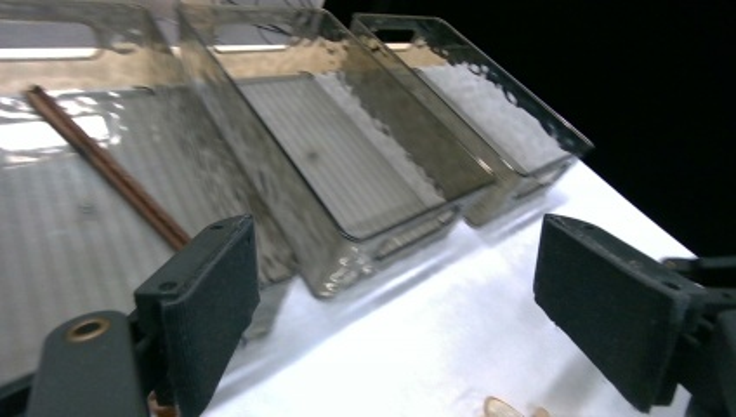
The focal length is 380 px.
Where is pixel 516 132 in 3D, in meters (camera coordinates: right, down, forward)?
(0.183, -0.094, 0.463)

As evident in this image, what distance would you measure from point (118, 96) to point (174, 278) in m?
0.33

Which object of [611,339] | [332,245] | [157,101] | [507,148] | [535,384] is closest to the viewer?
[611,339]

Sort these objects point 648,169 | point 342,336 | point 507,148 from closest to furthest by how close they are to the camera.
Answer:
point 342,336
point 507,148
point 648,169

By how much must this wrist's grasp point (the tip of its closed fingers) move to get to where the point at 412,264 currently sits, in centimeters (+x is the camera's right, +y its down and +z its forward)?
(2.7, 3.9, 20.0)

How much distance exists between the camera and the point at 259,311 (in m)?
0.20

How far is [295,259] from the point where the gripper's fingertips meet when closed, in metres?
0.09

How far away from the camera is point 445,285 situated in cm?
31.1

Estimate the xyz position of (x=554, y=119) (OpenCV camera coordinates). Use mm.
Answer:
(213, -103, 427)

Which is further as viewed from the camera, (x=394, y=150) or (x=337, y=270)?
(x=394, y=150)

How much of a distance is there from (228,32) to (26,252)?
24.2 cm

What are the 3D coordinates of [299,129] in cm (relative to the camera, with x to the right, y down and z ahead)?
(-6.8, -7.9, 37.5)

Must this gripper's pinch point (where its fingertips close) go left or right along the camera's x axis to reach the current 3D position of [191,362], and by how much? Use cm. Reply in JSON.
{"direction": "left", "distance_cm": 4.1}

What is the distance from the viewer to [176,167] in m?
0.29

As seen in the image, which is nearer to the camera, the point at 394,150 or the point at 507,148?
the point at 394,150

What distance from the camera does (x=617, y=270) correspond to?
72 mm

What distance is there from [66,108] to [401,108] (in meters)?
0.28

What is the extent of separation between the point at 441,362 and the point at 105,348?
0.800 ft

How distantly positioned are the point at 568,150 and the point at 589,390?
0.816 feet

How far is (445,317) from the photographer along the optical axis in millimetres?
291

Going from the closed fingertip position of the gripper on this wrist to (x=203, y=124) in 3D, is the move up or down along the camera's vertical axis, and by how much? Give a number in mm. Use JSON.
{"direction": "up", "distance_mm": 64}

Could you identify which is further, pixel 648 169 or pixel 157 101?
pixel 648 169

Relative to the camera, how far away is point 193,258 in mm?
75

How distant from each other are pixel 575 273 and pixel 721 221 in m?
1.11

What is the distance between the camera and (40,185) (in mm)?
248

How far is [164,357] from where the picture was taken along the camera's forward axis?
6.5 cm

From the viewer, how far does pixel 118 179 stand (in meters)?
0.26
